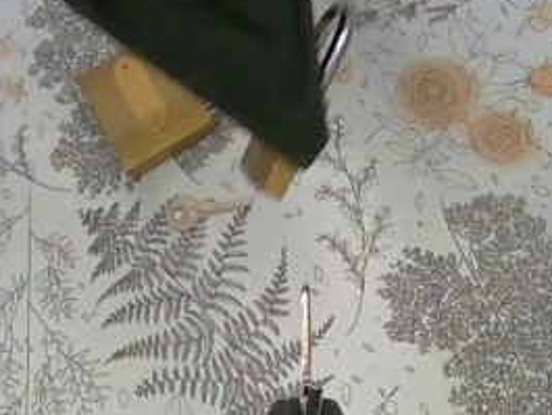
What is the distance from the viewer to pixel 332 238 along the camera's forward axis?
1.292 ft

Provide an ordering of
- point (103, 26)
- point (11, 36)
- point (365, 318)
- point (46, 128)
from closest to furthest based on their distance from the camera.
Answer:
point (103, 26) < point (365, 318) < point (46, 128) < point (11, 36)

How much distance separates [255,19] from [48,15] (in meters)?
0.31

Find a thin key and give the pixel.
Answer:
(309, 340)

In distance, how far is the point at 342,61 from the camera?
17.05 inches

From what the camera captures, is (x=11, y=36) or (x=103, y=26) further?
(x=11, y=36)

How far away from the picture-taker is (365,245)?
0.39m

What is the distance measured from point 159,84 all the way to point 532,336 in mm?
223

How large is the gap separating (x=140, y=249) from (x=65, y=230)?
43 millimetres

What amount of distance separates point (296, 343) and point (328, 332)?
1.5cm

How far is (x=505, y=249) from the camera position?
1.228 feet

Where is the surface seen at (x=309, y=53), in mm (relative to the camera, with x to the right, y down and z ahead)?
(9, -39, 217)

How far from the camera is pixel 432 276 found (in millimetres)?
376

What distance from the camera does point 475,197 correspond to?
1.272 feet

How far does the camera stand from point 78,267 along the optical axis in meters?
0.41

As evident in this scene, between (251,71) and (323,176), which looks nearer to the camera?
(251,71)

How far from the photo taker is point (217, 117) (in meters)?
0.43

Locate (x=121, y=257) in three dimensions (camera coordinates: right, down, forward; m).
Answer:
(-0.076, 0.026, 0.413)
